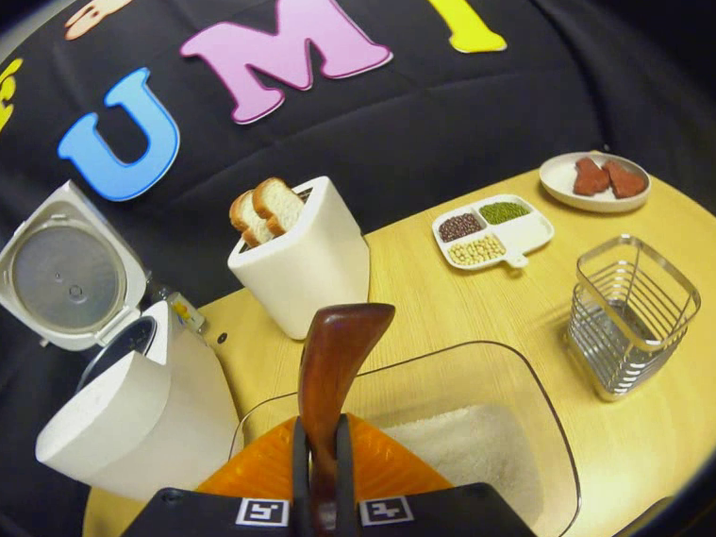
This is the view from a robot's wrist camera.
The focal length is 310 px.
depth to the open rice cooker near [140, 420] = 163 millimetres
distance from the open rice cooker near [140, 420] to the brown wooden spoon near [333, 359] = 201 millimetres
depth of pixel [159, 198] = 587 millimetres
